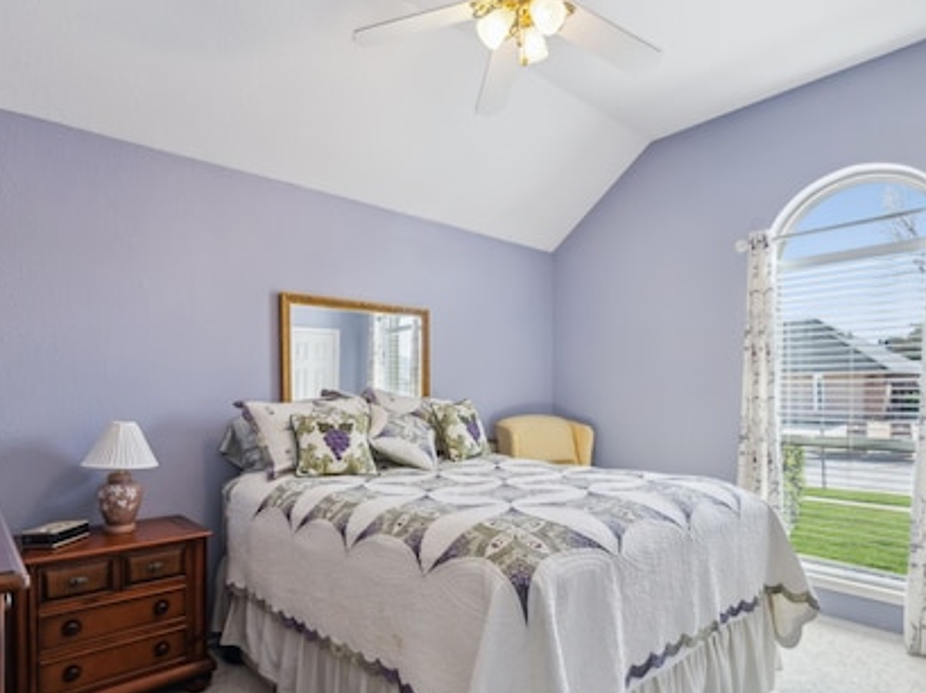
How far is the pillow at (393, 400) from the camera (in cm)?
321.3
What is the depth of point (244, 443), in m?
2.85
